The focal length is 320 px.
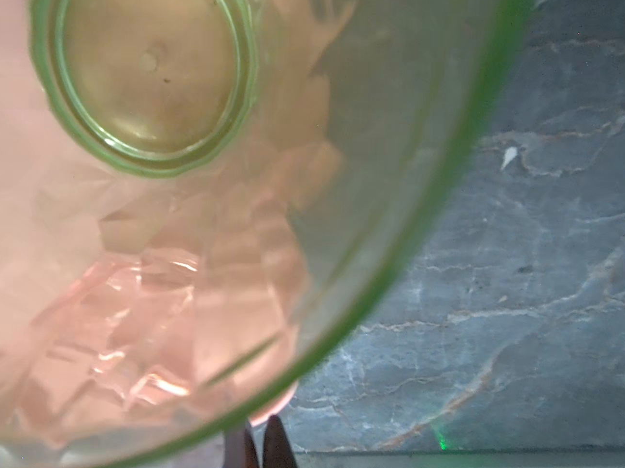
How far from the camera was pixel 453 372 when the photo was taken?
174 mm

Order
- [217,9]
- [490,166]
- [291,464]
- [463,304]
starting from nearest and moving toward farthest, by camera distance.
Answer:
[291,464], [217,9], [490,166], [463,304]

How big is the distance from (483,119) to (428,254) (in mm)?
50

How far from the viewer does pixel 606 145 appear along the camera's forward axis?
0.143 m

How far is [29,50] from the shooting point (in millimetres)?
83

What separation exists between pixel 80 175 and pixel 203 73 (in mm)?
51

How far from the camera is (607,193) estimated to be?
15.1cm

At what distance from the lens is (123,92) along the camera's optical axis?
0.093m

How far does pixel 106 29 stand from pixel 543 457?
0.955 ft

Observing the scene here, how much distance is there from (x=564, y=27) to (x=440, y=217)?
2.60 inches

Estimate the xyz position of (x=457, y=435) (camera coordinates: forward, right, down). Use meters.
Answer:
(0.194, 0.078, 0.105)

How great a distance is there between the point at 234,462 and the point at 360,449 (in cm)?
13.7

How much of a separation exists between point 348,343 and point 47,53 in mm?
151

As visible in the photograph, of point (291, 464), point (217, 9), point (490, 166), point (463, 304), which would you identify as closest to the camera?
point (291, 464)

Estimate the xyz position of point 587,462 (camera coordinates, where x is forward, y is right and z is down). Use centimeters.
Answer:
(22.2, 15.9, 12.8)

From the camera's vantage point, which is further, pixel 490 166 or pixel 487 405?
pixel 487 405

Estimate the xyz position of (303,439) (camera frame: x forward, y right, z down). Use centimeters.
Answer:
(17.2, -0.6, 10.3)

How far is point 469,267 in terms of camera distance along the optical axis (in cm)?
15.1

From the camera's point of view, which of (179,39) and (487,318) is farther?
(487,318)

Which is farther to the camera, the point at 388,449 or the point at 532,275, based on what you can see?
the point at 388,449

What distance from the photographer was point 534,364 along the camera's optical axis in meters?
0.182

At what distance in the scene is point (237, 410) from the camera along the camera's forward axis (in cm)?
13.9

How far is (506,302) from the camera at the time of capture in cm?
16.3
